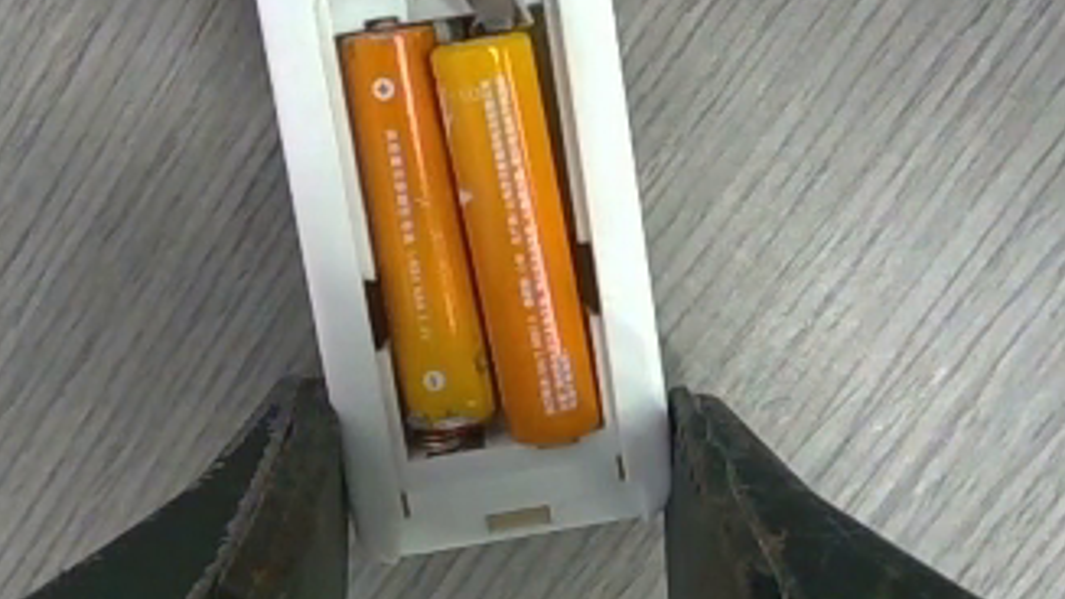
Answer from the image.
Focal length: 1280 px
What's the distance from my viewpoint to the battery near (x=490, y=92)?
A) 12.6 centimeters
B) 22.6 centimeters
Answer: A
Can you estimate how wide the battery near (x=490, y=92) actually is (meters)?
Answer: 0.010 meters
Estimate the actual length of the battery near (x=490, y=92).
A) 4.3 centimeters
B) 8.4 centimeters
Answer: A
